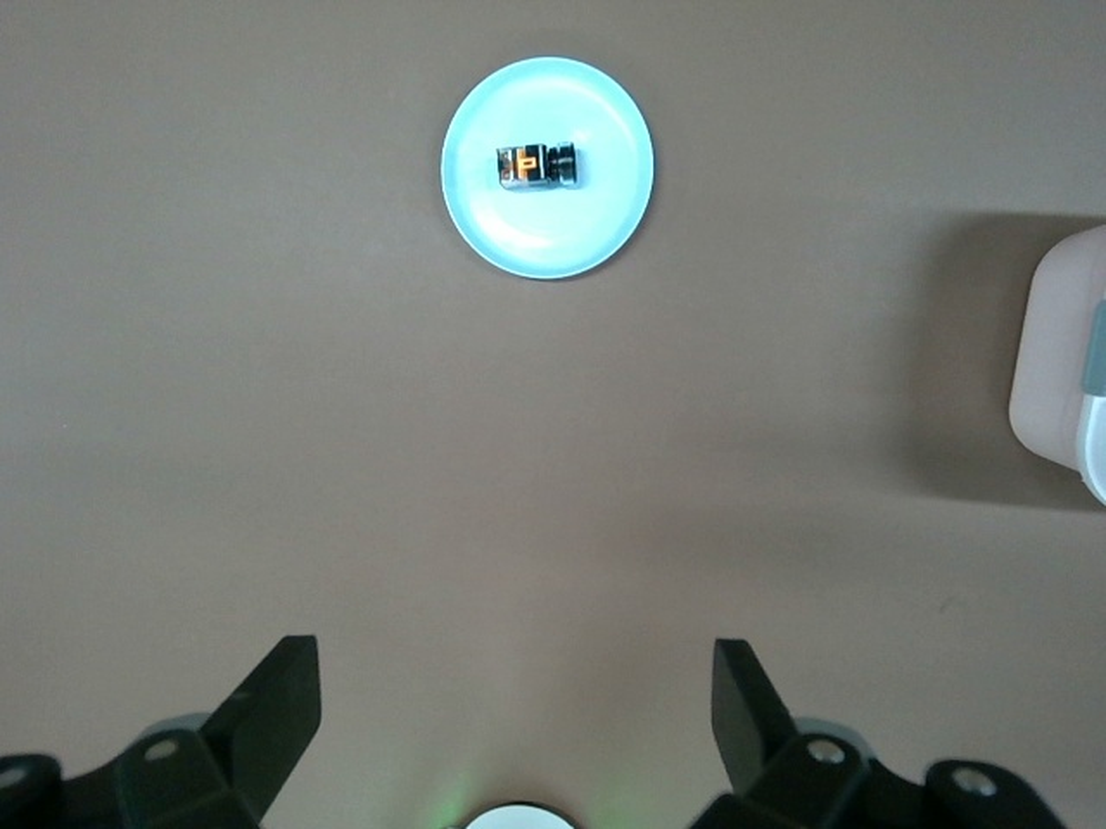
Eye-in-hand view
### Planning a pinch grasp: is the blue plate narrower than the 10cm finger gap? Yes or no?
no

### Estimate the camera's range to the blue plate. I need it in centimeters. Tell me briefly.
Along the camera's viewing axis, the blue plate is 60.2cm out.

